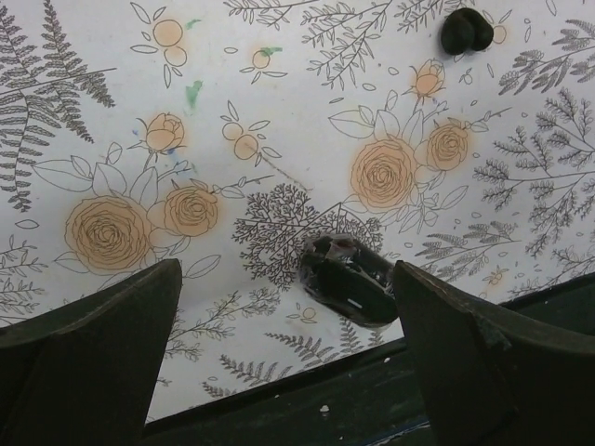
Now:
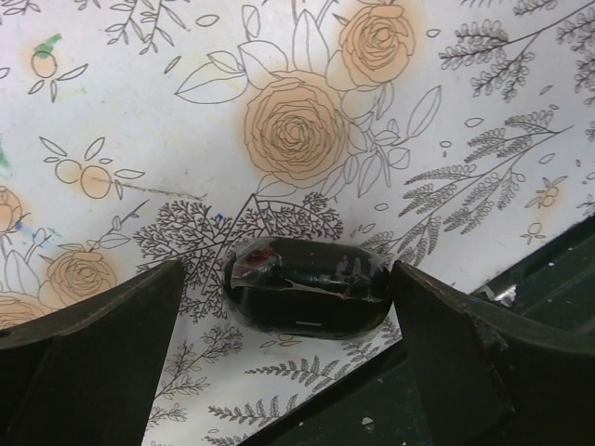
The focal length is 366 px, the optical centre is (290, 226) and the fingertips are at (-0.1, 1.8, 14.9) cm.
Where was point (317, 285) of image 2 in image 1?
[374, 278]
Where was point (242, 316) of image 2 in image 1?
[305, 283]
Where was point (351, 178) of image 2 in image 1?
[400, 219]
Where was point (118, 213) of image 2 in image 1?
[247, 175]
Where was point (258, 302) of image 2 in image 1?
[333, 275]
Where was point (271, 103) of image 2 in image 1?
[378, 151]
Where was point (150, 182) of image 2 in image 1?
[281, 164]
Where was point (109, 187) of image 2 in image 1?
[252, 154]
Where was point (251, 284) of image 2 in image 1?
[336, 260]
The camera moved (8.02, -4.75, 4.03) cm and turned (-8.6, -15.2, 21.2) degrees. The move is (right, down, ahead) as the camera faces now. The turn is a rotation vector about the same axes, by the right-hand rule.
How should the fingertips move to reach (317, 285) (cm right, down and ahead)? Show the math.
Match in image 1: (374, 278)
Lens distortion: small
With the camera's turn undone = (374, 278) rotated by (8.6, 15.2, -21.2) degrees = (488, 170)
Parallax in x = 488 - 317 = 171 px
Pixels from centre = 488 - 290 = 198 px
Depth = (focal length * move right - pixels from centre * move ahead) / parallax = (366 * 8.02 - 198 * 4.03) / 171 = (2935.32 - 797.94) / 171 = 2137.38 / 171 = 12.5 cm
Right of the camera = (x - centre x) * depth / focal length = (317 - 290) * 12.5 / 366 = 0.9 cm
Down from the camera = (y - centre y) * depth / focal length = (285 - 226) * 12.5 / 366 = 2.0 cm
From the fingertips = (right, down, depth) - fingertips = (0.9, 2.0, 12.5) - (-0.1, 1.8, 14.9) = (1.0, 0.2, -2.4) cm
Would the fingertips close on that exact spot? maybe
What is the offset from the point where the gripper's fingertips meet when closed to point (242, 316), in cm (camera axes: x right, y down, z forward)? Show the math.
Match in image 1: (305, 283)
Lens distortion: small
With the camera's turn undone = (305, 283) rotated by (8.6, 15.2, -21.2) degrees = (414, 202)
Parallax in x = 414 - 242 = 172 px
Pixels from centre = 414 - 290 = 124 px
Depth = (focal length * move right - pixels from centre * move ahead) / parallax = (366 * 8.02 - 124 * 4.03) / 172 = (2935.32 - 499.72) / 172 = 2435.6 / 172 = 14.2 cm
Right of the camera = (x - centre x) * depth / focal length = (242 - 290) * 14.2 / 366 = -1.9 cm
Down from the camera = (y - centre y) * depth / focal length = (316 - 226) * 14.2 / 366 = 3.5 cm
From the fingertips = (right, down, depth) - fingertips = (-1.9, 3.5, 14.2) - (-0.1, 1.8, 14.9) = (-1.8, 1.7, -0.7) cm
Would the fingertips close on that exact spot? yes
